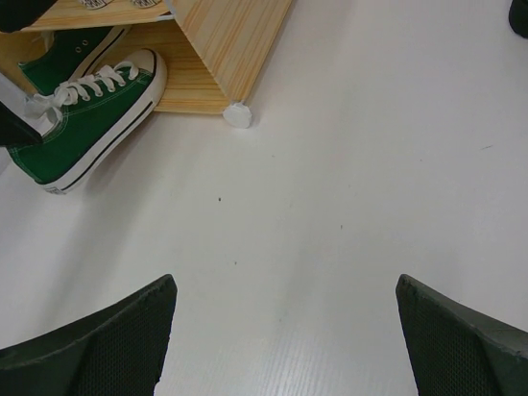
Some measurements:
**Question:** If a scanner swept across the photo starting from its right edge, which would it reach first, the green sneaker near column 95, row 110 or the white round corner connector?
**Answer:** the white round corner connector

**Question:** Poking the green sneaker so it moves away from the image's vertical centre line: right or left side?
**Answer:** right

